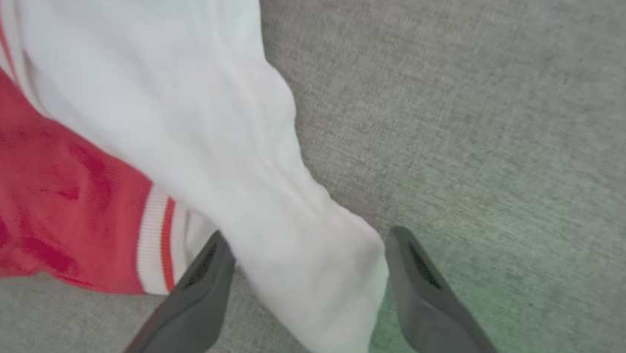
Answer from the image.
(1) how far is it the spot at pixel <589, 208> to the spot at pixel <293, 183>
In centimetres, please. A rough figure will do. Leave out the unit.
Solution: 9
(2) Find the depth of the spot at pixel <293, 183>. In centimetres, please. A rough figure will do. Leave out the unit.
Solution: 11
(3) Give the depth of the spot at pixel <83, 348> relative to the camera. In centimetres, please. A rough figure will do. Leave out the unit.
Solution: 13
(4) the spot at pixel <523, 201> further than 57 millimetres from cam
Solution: Yes
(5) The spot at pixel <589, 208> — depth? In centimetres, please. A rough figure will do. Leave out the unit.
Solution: 11
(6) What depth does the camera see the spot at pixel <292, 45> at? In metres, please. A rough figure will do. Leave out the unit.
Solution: 0.13
